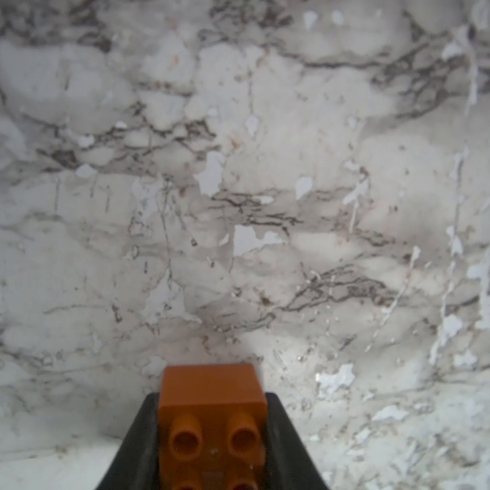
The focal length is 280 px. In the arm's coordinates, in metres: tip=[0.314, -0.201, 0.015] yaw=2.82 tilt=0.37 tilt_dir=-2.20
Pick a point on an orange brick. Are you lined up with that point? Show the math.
Orange brick: at (212, 403)
Going straight down, the gripper lands at: (204, 405)
Gap right in the image ≈ 0.001 m
Gap up in the image ≈ 0.011 m
Image right, in the arm's axes = (cos(yaw), sin(yaw)) = (cos(2.82), sin(2.82)) = (-0.949, 0.316)
Image up, in the arm's axes = (-sin(yaw), cos(yaw)) = (-0.316, -0.949)
Move = gap right × image right + gap up × image up = 0.001 × (-0.949, 0.316) + 0.011 × (-0.316, -0.949) = (-0.004, -0.010) m
Target = tip + move = (0.314, -0.201) + (-0.004, -0.010) = (0.310, -0.211) m
Distance to move = √((-0.004)² + (-0.010)²) = 0.011 m
Lined up (within 0.02 m)? 0.011 < 0.02, so yes
